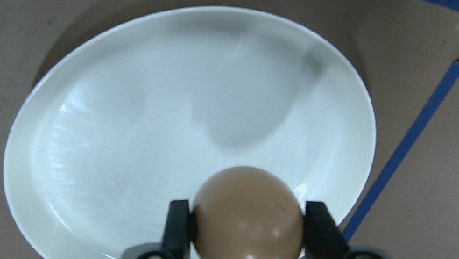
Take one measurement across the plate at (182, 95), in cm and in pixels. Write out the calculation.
Real size ≈ 17.7 cm
Edge pixels: (3, 171), (366, 91)
Size in the image = sqrt((366 - 3)^2 + (171 - 91)^2) = 372 px
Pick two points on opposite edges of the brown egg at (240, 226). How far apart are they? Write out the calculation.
Real size ≈ 3.7 cm
Edge pixels: (197, 226), (302, 226)
Size in the image = 302 - 197 = 105 px
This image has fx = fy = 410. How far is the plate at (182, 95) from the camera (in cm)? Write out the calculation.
Distance from the camera = focal length * real size / size in the image = 410 * 17.7 / 372 = 19.5 cm
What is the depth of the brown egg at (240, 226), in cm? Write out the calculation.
Distance from the camera = focal length * real size / size in the image = 410 * 3.7 / 105 = 14.4 cm
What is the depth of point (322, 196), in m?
0.240
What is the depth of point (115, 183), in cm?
21.7
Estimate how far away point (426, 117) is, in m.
0.235
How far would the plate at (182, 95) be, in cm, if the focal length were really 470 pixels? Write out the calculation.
Distance from the camera = focal length * real size / size in the image = 470 * 17.7 / 372 = 22.4 cm
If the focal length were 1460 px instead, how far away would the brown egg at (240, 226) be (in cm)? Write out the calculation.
Distance from the camera = focal length * real size / size in the image = 1460 * 3.7 / 105 = 51.4 cm
